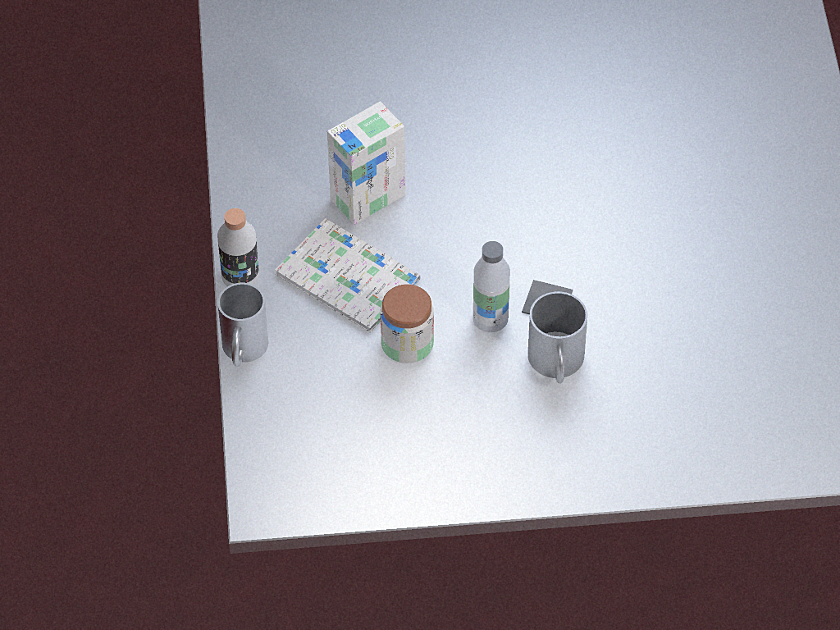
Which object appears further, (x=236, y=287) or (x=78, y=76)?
(x=78, y=76)

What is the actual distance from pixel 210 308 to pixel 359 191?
1.17m

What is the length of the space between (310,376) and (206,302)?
1267 mm

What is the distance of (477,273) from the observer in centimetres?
377.3

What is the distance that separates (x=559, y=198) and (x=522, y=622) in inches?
37.52

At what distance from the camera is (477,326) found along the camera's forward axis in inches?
152.20

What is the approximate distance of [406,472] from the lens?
12.202 ft

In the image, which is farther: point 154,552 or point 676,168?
point 154,552

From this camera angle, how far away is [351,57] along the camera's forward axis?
417.4 centimetres

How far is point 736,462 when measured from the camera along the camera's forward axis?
3.73 m

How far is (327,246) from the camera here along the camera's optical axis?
394.0cm

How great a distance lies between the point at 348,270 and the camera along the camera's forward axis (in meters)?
3.91

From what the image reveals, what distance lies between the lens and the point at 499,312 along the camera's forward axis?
3826 millimetres

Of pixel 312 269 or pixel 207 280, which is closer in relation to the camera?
pixel 312 269

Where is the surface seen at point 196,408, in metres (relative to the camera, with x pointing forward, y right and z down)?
(4.911, -0.409, 0.172)

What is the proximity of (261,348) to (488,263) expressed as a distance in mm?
351

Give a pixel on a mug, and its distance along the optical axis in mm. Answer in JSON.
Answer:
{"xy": [243, 322], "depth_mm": 3754}

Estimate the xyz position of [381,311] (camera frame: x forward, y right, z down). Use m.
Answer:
(3.784, -0.055, -0.005)
